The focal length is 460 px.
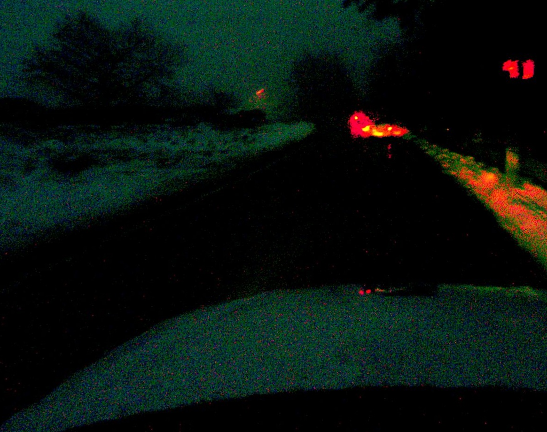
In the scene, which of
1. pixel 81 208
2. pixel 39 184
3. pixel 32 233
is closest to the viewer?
pixel 32 233

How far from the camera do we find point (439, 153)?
1475cm

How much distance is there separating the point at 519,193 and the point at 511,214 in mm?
1584

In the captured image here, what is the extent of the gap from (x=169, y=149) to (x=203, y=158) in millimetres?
4069

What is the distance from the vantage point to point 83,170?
38.3 ft

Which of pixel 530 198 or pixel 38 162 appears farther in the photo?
pixel 38 162

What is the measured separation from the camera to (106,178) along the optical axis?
1125 cm

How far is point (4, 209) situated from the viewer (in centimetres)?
840

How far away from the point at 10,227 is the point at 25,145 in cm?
1702

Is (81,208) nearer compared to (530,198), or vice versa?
(530,198)

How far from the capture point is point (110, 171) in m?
11.8

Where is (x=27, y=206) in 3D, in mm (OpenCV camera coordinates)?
(-3611, -275, 8575)

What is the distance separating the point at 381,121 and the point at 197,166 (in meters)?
12.4

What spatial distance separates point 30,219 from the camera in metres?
7.61

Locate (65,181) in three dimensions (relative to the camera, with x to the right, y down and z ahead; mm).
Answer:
(-3951, -843, 10792)

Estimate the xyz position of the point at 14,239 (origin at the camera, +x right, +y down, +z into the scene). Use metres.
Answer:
(-2.90, 0.16, 6.69)

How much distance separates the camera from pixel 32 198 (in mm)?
9143

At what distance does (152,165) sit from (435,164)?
25.3ft

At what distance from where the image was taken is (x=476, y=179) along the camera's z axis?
890 centimetres

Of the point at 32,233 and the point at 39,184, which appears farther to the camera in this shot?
the point at 39,184

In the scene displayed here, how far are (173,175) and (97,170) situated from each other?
1.69 metres

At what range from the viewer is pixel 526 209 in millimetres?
5984

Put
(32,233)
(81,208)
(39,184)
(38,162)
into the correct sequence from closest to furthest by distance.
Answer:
(32,233) < (81,208) < (39,184) < (38,162)
